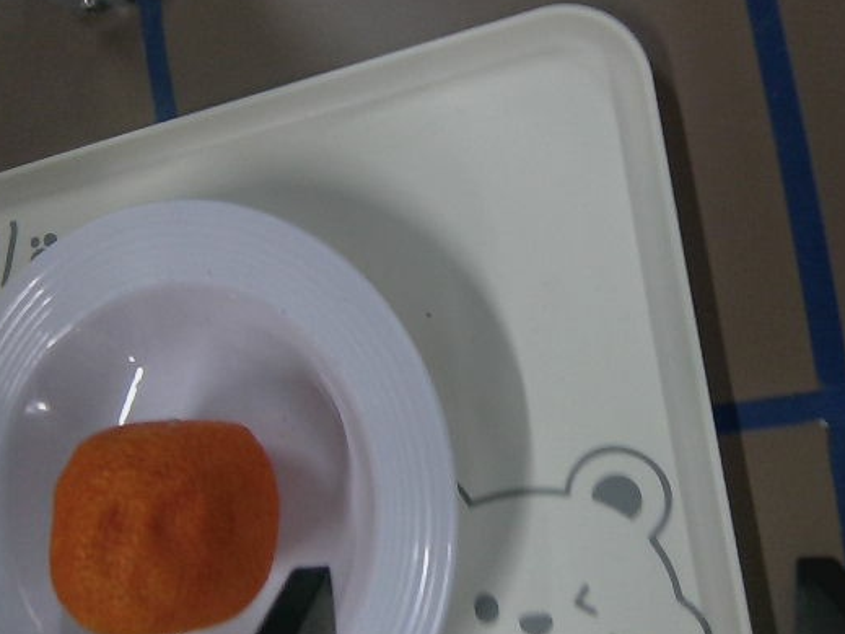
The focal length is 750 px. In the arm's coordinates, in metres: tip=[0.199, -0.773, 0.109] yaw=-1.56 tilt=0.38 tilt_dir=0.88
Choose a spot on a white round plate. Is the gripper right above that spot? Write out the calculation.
White round plate: pixel (171, 308)
Going straight down, the gripper lands at: (626, 518)
Gap right in the image ≈ -0.164 m
Gap up in the image ≈ 0.076 m
Image right, in the arm's axes = (cos(yaw), sin(yaw)) = (cos(-1.56), sin(-1.56)) = (0.011, -1.000)
Image up, in the arm's axes = (-sin(yaw), cos(yaw)) = (1.000, 0.011)
Move = gap right · image right + gap up · image up = -0.164 · (0.011, -1.000) + 0.076 · (1.000, 0.011) = (0.074, 0.165) m
New position = tip + move = (0.199, -0.773) + (0.074, 0.165) = (0.273, -0.608) m
Distance to move = √(0.074² + 0.165²) = 0.181 m
Lined up (within 0.02 m)? 0.181 ≥ 0.02, so no
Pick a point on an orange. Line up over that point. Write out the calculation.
Orange: pixel (165, 525)
Going straight down, the gripper lands at: (626, 518)
Gap right in the image ≈ -0.125 m
Gap up in the image ≈ 0.004 m
Image right, in the arm's axes = (cos(yaw), sin(yaw)) = (cos(-1.56), sin(-1.56)) = (0.011, -1.000)
Image up, in the arm's axes = (-sin(yaw), cos(yaw)) = (1.000, 0.011)
Move = gap right · image right + gap up · image up = -0.125 · (0.011, -1.000) + 0.004 · (1.000, 0.011) = (0.003, 0.125) m
New position = tip + move = (0.199, -0.773) + (0.003, 0.125) = (0.202, -0.648) m
Distance to move = √(0.003² + 0.125²) = 0.125 m
Lined up before moving (within 0.02 m)? 0.125 ≥ 0.02, so no
